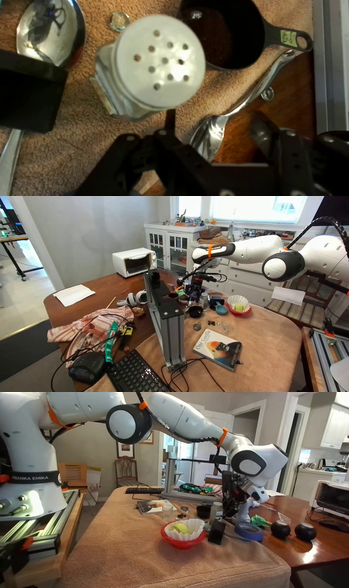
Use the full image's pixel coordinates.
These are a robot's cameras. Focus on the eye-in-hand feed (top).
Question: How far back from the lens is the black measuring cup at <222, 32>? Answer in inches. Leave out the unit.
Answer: 8.6

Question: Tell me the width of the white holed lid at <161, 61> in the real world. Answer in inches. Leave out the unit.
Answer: 1.6

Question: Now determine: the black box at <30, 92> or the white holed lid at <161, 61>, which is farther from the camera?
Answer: black box

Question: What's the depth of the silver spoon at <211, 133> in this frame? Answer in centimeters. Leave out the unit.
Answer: 20.3

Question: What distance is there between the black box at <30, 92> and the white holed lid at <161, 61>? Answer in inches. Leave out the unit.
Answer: 4.0

